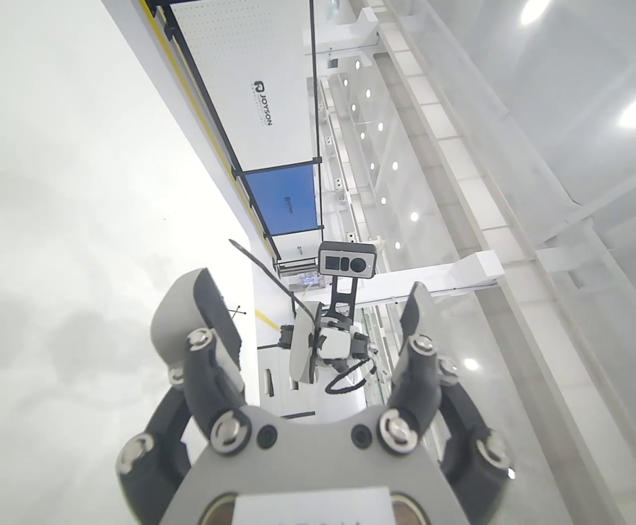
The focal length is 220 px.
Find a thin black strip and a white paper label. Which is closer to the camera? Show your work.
Thin black strip: at (303, 232), depth ≈ 317.1 cm
White paper label: at (348, 505), depth ≈ 4.6 cm
Compare the depths: 4.6 < 317.1
Closer: white paper label
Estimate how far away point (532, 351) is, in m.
2.491
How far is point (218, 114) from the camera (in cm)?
164.3
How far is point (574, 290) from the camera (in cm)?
250.0
